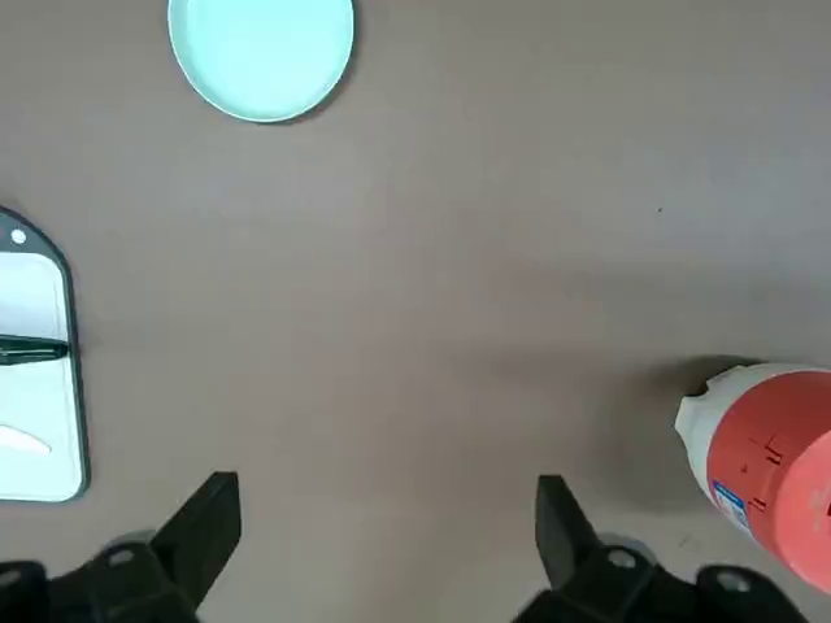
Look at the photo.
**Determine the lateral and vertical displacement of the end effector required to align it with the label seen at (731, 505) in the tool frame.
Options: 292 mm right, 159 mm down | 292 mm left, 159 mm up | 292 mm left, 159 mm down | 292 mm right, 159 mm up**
292 mm right, 159 mm down

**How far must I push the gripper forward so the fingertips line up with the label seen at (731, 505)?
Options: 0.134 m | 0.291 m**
0.291 m

